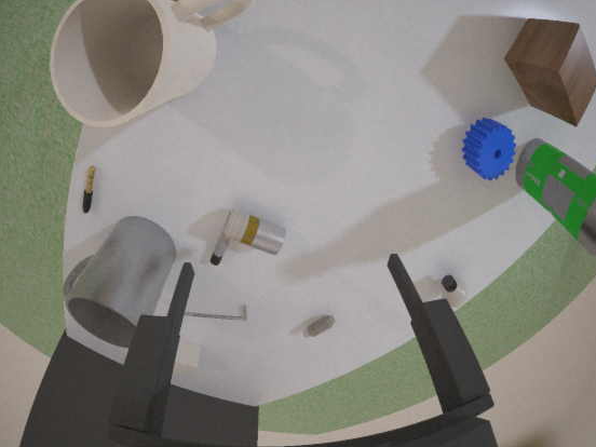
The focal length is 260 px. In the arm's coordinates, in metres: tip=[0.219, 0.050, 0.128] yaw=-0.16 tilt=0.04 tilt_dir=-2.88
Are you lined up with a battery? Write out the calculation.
Battery: pixel (254, 232)
Going straight down, the gripper lands at: (287, 185)
Error right in the image ≈ -0.028 m
Error up in the image ≈ -0.030 m
Image right, in the arm's axes = (cos(yaw), sin(yaw)) = (cos(-0.16), sin(-0.16)) = (0.987, -0.159)
Image up, in the arm's axes = (-sin(yaw), cos(yaw)) = (0.159, 0.987)
Move = error right · image right + error up · image up = -0.028 · (0.987, -0.159) + (-0.030) · (0.159, 0.987) = (-0.032, -0.025) m
New position = tip + move = (0.219, 0.050) + (-0.032, -0.025) = (0.187, 0.025) m
Distance to move = √((-0.032)² + (-0.025)²) = 0.041 m
Lined up (within 0.02 m)? 0.041 ≥ 0.02, so no
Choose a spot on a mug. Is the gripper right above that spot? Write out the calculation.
Mug: pixel (121, 280)
Going straight down, the gripper lands at: (287, 185)
Error right in the image ≈ -0.128 m
Error up in the image ≈ -0.034 m
Image right, in the arm's axes = (cos(yaw), sin(yaw)) = (cos(-0.16), sin(-0.16)) = (0.987, -0.159)
Image up, in the arm's axes = (-sin(yaw), cos(yaw)) = (0.159, 0.987)
Move = error right · image right + error up · image up = -0.128 · (0.987, -0.159) + (-0.034) · (0.159, 0.987) = (-0.132, -0.013) m
New position = tip + move = (0.219, 0.050) + (-0.132, -0.013) = (0.087, 0.037) m
Distance to move = √((-0.132)² + (-0.013)²) = 0.133 m
Lined up (within 0.02 m)? 0.133 ≥ 0.02, so no
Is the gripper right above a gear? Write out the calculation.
Gear: pixel (486, 146)
Going straight down, the gripper lands at: (287, 185)
Error right in the image ≈ 0.166 m
Error up in the image ≈ 0.054 m
Image right, in the arm's axes = (cos(yaw), sin(yaw)) = (cos(-0.16), sin(-0.16)) = (0.987, -0.159)
Image up, in the arm's axes = (-sin(yaw), cos(yaw)) = (0.159, 0.987)
Move = error right · image right + error up · image up = 0.166 · (0.987, -0.159) + 0.054 · (0.159, 0.987) = (0.172, 0.027) m
New position = tip + move = (0.219, 0.050) + (0.172, 0.027) = (0.391, 0.077) m
Distance to move = √(0.172² + 0.027²) = 0.174 m
Lined up (within 0.02 m)? 0.174 ≥ 0.02, so no
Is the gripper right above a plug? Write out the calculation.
Plug: pixel (89, 191)
Going straight down, the gripper lands at: (287, 185)
Error right in the image ≈ -0.190 m
Error up in the image ≈ 0.009 m, ignoring height (the point only appears below the landing spot because of the viewpoint)
Image right, in the arm's axes = (cos(yaw), sin(yaw)) = (cos(-0.16), sin(-0.16)) = (0.987, -0.159)
Image up, in the arm's axes = (-sin(yaw), cos(yaw)) = (0.159, 0.987)
Move = error right · image right + error up · image up = -0.190 · (0.987, -0.159) + 0.009 · (0.159, 0.987) = (-0.186, 0.039) m
New position = tip + move = (0.219, 0.050) + (-0.186, 0.039) = (0.033, 0.089) m
Distance to move = √((-0.186)² + 0.039²) = 0.190 m
Lined up (within 0.02 m)? 0.190 ≥ 0.02, so no
